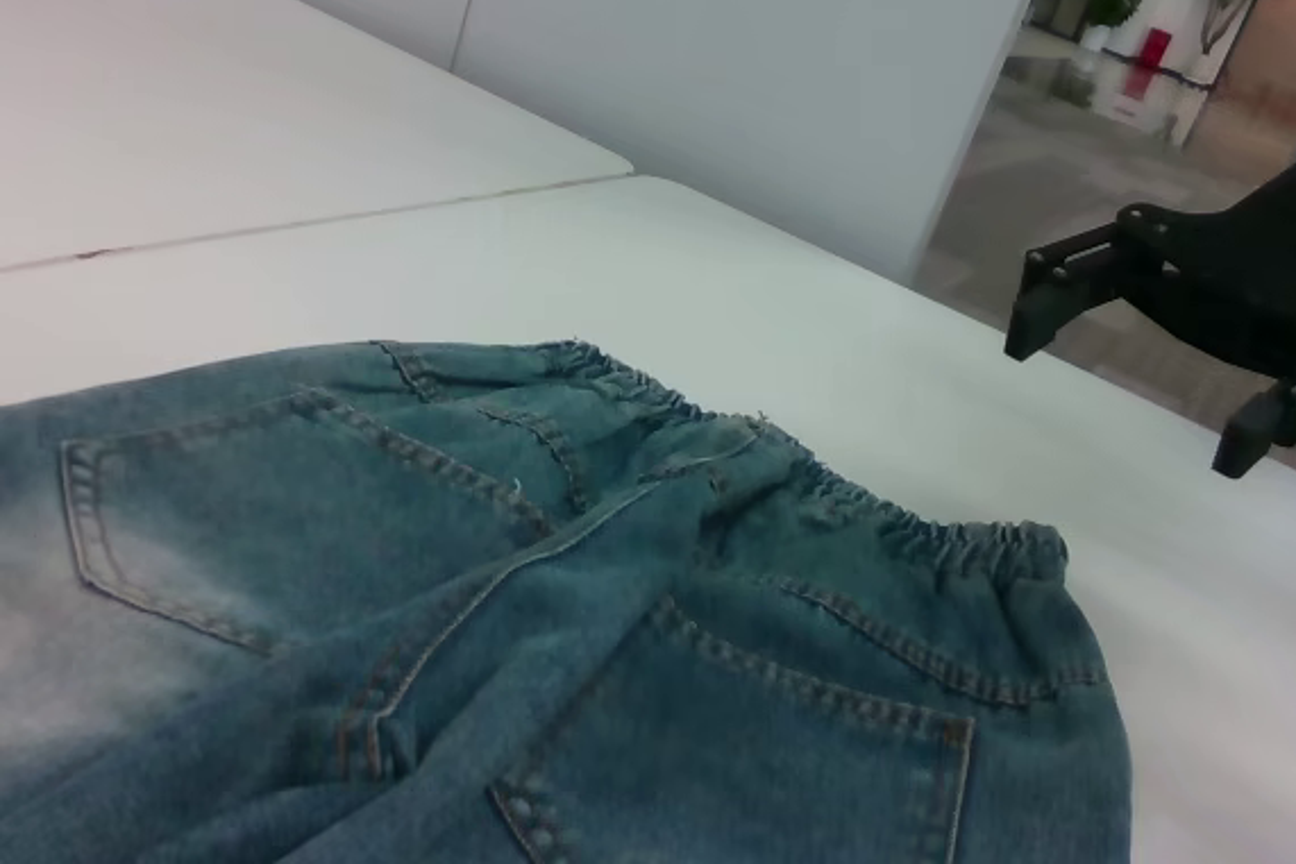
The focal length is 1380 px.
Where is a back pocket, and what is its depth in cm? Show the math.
Location: (280, 522)
Edge pixels: (77, 566), (492, 477)
Size in pixels = √((492 - 77)² + (566 - 477)²) = 424 px
Actual size ≈ 12.5 cm
Depth = focal length · actual size / size in pixels = 1380 · 12.5 / 424 = 40.7 cm
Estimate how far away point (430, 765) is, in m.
0.320
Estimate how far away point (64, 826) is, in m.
0.266
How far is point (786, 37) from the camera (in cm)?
97.0
